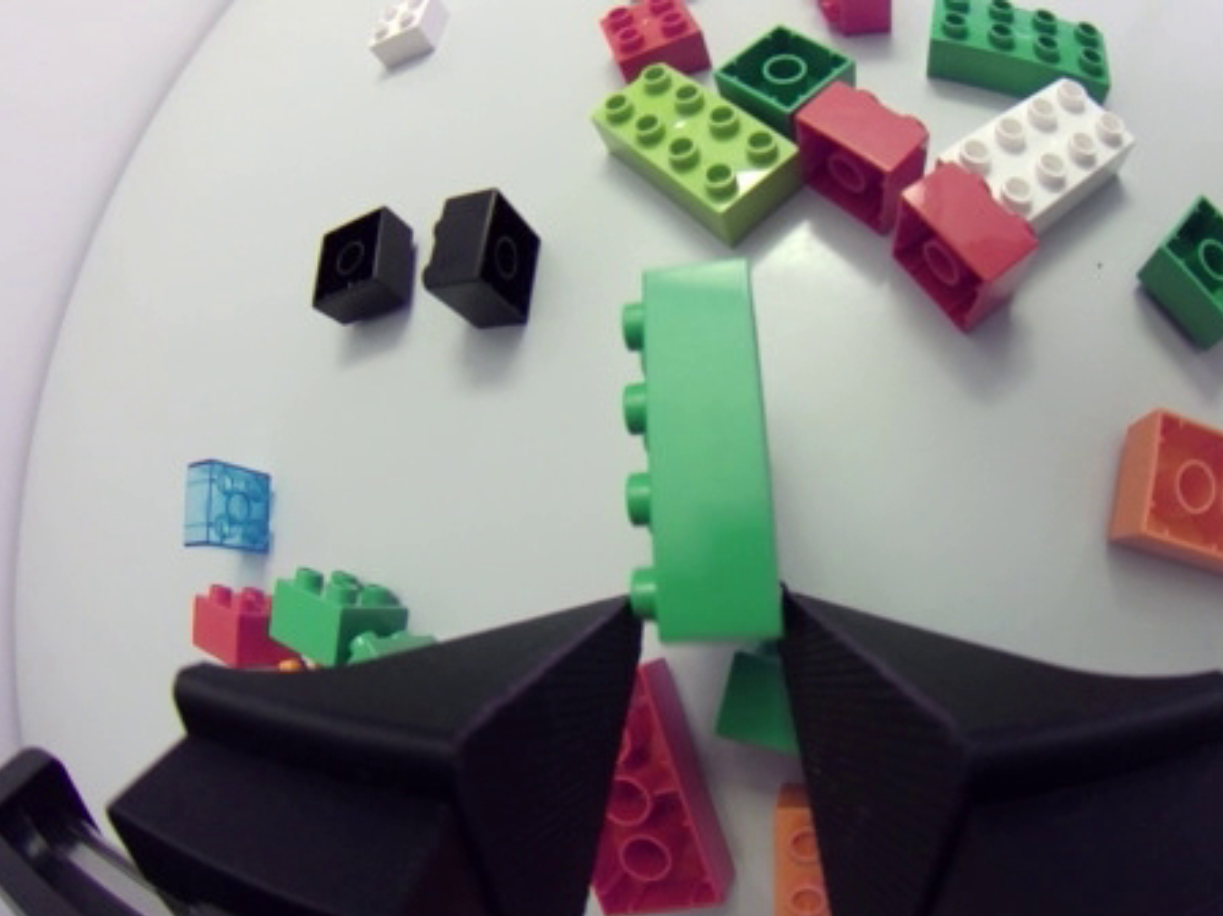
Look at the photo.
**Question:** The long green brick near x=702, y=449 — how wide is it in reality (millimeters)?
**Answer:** 22 mm

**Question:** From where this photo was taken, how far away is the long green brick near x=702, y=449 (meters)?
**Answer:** Looks like 0.109 m.

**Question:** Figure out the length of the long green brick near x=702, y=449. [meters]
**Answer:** I'd put the long green brick near x=702, y=449 at 0.069 m.

